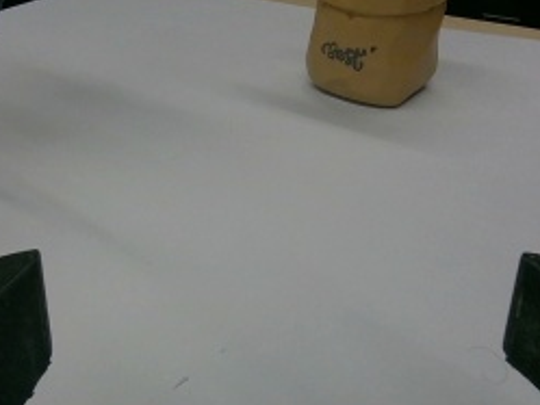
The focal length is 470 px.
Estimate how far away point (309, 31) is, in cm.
42.0
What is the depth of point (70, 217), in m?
0.24
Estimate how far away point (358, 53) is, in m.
0.28
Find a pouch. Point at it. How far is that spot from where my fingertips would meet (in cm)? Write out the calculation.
Where the fingertips would meet: at (272, 265), depth ≈ 11.2 cm
Pouch: at (376, 37), depth ≈ 27.5 cm
Ahead = object depth - fingertip depth = 27.5 - 11.2 = 16.3 cm
Right of the fingertips ≈ 7.4 cm
Down from the fingertips ≈ -12.4 cm
Distance = √(ahead² + right² + down²) = √(16.3² + 7.4² + (-12.4)²) = 21.8 cm
